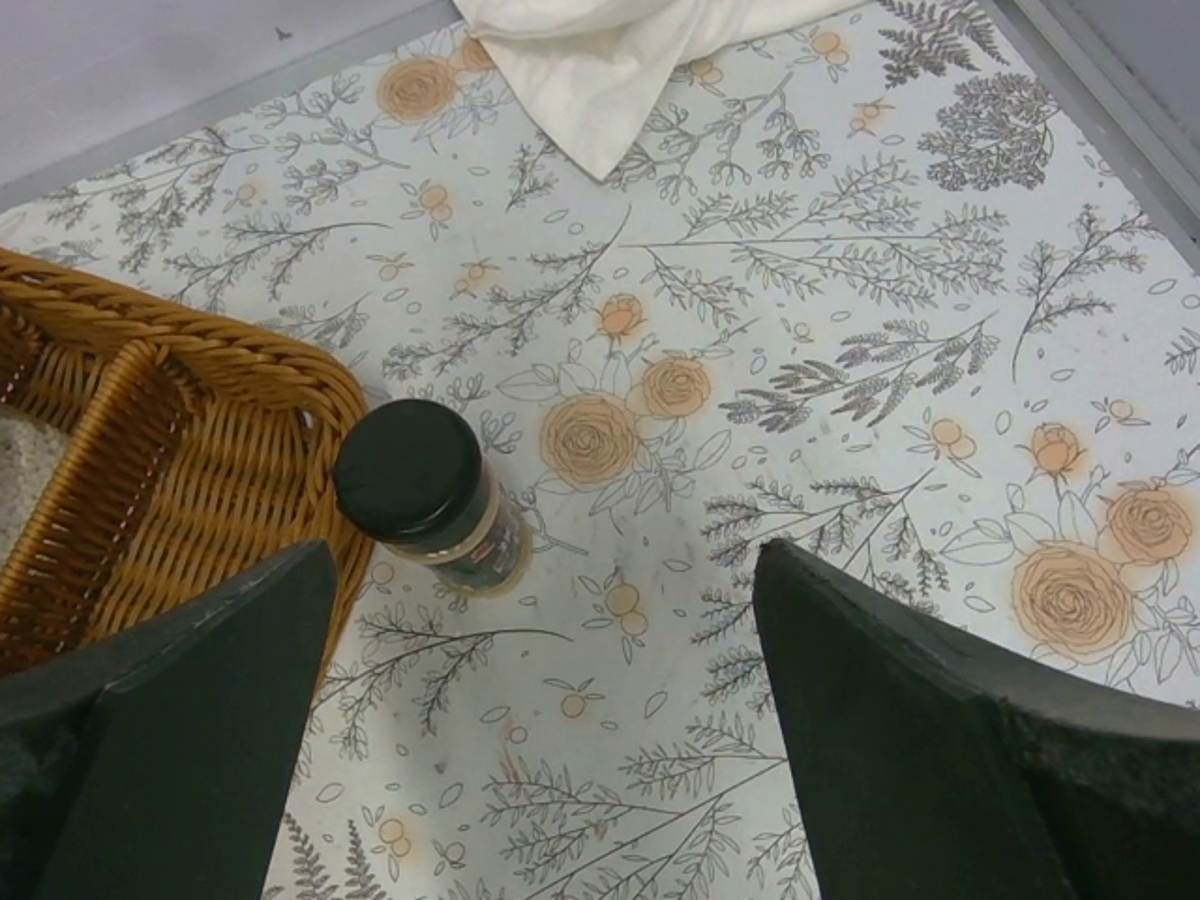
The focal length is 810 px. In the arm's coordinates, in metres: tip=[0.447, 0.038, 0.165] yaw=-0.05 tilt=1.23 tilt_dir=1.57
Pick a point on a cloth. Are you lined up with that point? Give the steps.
Cloth: pixel (587, 55)
Going straight down, the gripper lands at: (606, 656)
Error right in the image ≈ 0.000 m
Error up in the image ≈ 0.265 m
Image right, in the arm's axes = (cos(yaw), sin(yaw)) = (cos(-0.05), sin(-0.05)) = (0.999, -0.050)
Image up, in the arm's axes = (-sin(yaw), cos(yaw)) = (0.050, 0.999)
Move = error right × image right + error up × image up = 0.000 × (0.999, -0.050) + 0.265 × (0.050, 0.999) = (0.013, 0.265) m
Target = tip + move = (0.447, 0.038) + (0.013, 0.265) = (0.460, 0.303) m
Length of the move = √(0.013² + 0.265²) = 0.265 m
Lined up (within 0.02 m)? 0.265 ≥ 0.02, so no
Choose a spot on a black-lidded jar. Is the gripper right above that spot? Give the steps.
Black-lidded jar: pixel (422, 501)
Going straight down, the gripper lands at: (606, 656)
Error right in the image ≈ -0.040 m
Error up in the image ≈ 0.030 m
Image right, in the arm's axes = (cos(yaw), sin(yaw)) = (cos(-0.05), sin(-0.05)) = (0.999, -0.050)
Image up, in the arm's axes = (-sin(yaw), cos(yaw)) = (0.050, 0.999)
Move = error right × image right + error up × image up = -0.040 × (0.999, -0.050) + 0.030 × (0.050, 0.999) = (-0.038, 0.032) m
Target = tip + move = (0.447, 0.038) + (-0.038, 0.032) = (0.409, 0.070) m
Length of the move = √((-0.038)² + 0.032²) = 0.050 m
Lined up (within 0.02 m)? 0.050 ≥ 0.02, so no
